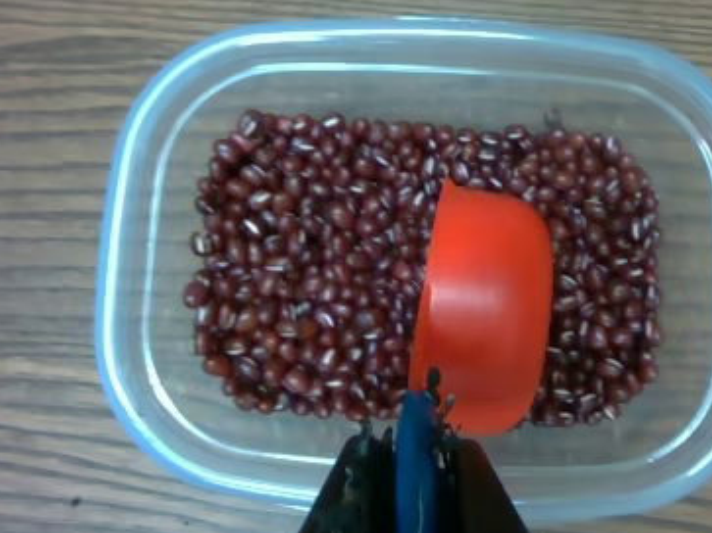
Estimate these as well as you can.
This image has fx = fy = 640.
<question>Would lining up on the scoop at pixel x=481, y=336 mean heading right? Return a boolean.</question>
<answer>True</answer>
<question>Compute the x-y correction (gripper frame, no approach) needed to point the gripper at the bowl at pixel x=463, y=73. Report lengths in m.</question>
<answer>0.01 m right; 0.04 m up</answer>
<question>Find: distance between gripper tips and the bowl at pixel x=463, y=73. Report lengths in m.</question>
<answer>0.10 m</answer>
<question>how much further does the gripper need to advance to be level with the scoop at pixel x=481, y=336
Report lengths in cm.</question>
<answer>5 cm</answer>
